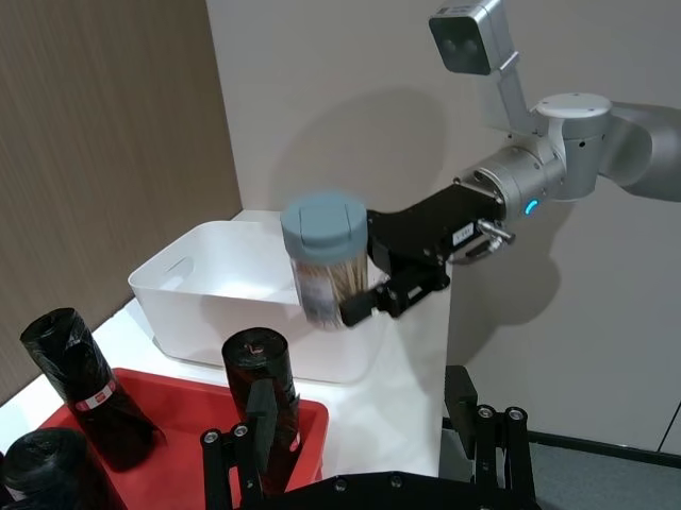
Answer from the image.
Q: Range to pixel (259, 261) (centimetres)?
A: 65.1
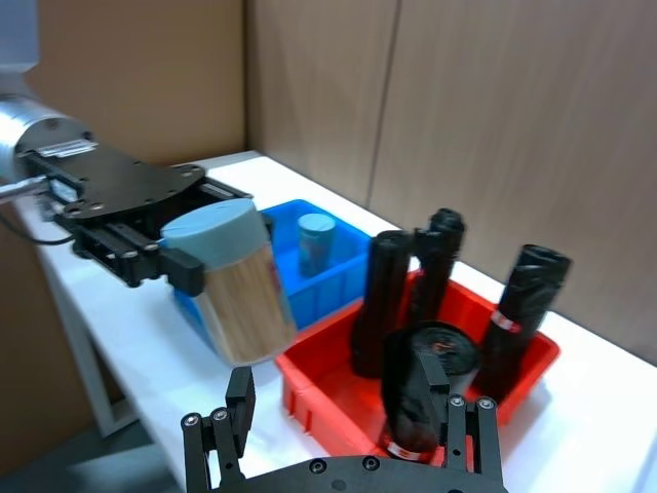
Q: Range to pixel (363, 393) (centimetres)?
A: 41.6
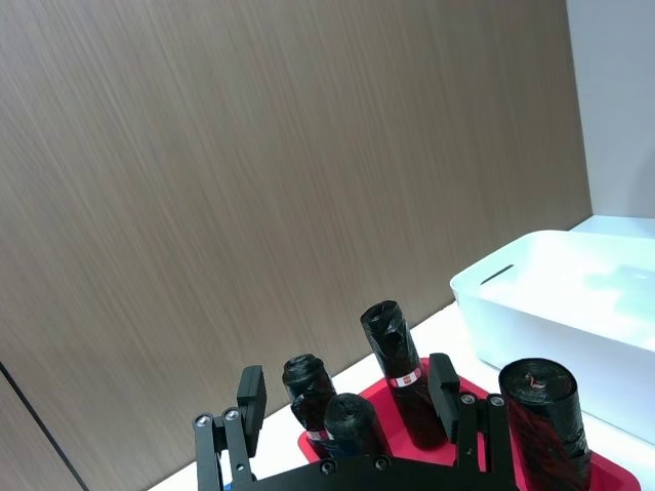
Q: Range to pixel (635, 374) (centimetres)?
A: 33.8
